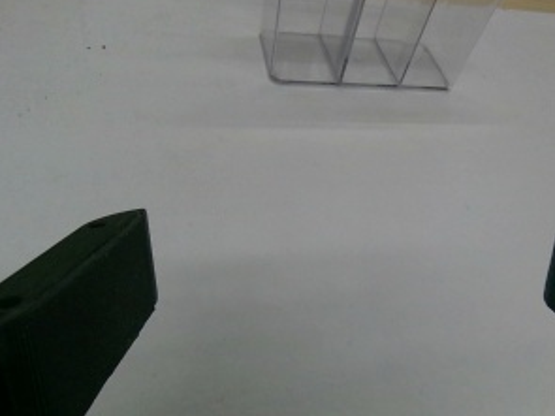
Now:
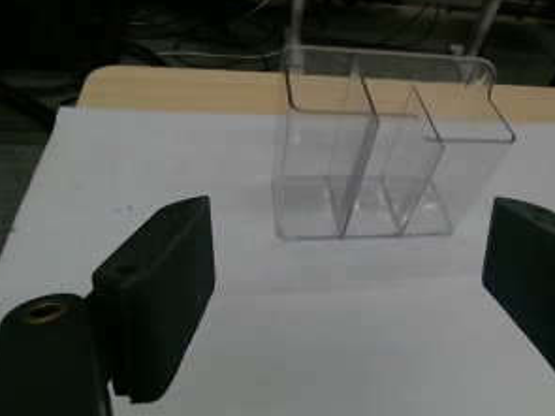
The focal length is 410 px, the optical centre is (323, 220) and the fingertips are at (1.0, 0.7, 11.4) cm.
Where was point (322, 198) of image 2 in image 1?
[315, 51]
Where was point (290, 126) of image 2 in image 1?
out of view
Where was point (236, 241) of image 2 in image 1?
[227, 83]
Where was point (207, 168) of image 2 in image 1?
[190, 19]
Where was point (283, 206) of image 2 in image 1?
[275, 55]
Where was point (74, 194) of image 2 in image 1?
[35, 31]
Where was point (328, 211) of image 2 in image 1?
[322, 62]
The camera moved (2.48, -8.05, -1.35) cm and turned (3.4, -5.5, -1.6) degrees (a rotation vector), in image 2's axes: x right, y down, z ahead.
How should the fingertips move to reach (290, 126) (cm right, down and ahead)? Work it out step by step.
Match in image 1: out of view, so can't triangulate
Depth by eye ≈ 20.4 cm
Right of the camera = (x - centre x) × depth / focal length = (290 - 323) × 20.4 / 410 = -1.6 cm
Down from the camera = (y - centre y) × depth / focal length = (126 - 220) × 20.4 / 410 = -4.7 cm
Offset = (right, down, depth) - fingertips = (-1.6, -4.7, 20.4) - (1.0, 0.7, 11.4) = (-2.6, -5.4, 9.0) cm
Would the fingertips close on that exact spot? no
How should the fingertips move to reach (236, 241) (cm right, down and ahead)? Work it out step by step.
Match in image 1: (227, 83)
Lens distortion: small
With the camera's turn undone = (227, 83) rotated by (-3.4, 5.5, 1.6) degrees = (272, 110)
Disparity in y = 110 - 241 = -131 px
Pixels from centre = 110 - 220 = -110 px
Depth = (focal length × move down - pixels from centre × move ahead) / disparity = (410 × (-8.05) - (-110) × (-1.35)) / (-131) = (-3300.5 - 148.5) / (-131) = -3449 / (-131) = 26.3 cm
Right of the camera = (x - centre x) × depth / focal length = (236 - 323) × 26.3 / 410 = -5.6 cm
Down from the camera = (y - centre y) × depth / focal length = (241 - 220) × 26.3 / 410 = 1.3 cm
Offset = (right, down, depth) - fingertips = (-5.6, 1.3, 26.3) - (1.0, 0.7, 11.4) = (-6.6, 0.6, 14.9) cm
Would the fingertips close on that exact spot? no
